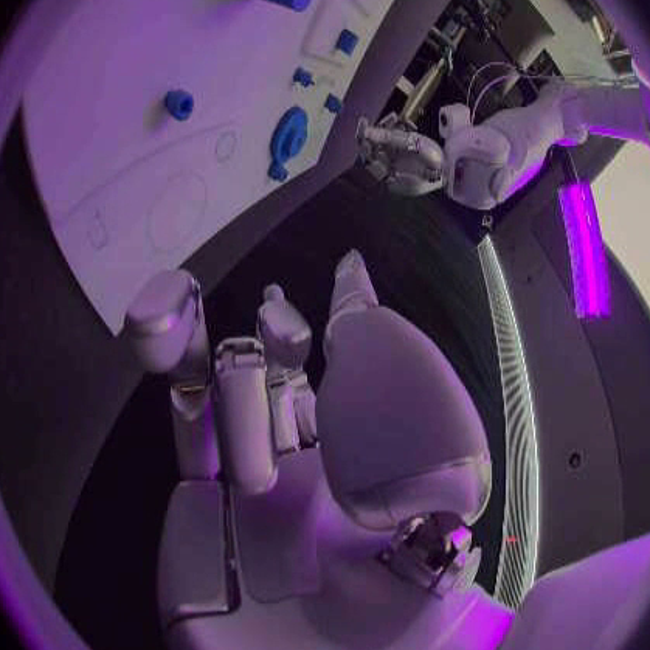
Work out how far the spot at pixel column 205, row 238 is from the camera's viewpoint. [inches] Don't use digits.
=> eight inches
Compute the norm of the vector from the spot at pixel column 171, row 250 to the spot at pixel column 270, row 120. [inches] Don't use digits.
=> six inches
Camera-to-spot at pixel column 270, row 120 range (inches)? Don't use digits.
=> seven inches
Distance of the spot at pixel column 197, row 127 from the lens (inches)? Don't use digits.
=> four inches
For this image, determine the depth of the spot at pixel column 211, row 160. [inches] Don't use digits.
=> six inches
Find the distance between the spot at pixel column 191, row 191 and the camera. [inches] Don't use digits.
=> six inches
